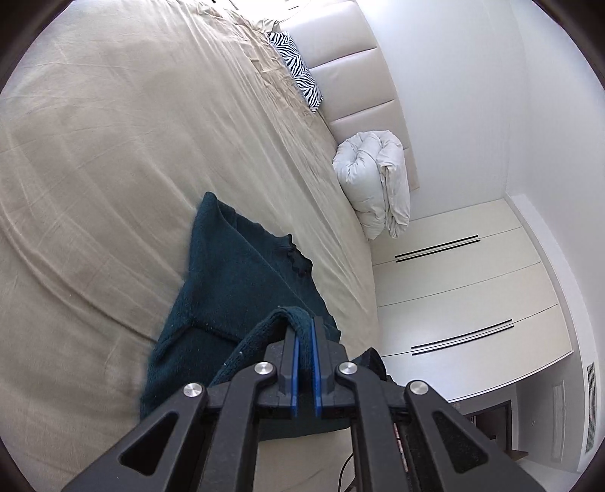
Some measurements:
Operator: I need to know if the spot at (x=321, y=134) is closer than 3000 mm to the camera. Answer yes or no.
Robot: Yes.
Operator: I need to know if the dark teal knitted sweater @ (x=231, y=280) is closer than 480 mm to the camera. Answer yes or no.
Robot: Yes.
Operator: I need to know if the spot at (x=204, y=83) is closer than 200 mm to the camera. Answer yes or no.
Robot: No.
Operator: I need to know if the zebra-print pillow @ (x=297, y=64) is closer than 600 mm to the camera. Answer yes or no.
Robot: No.
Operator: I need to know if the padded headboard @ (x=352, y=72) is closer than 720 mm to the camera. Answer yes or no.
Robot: No.
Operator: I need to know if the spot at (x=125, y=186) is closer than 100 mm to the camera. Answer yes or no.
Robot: No.
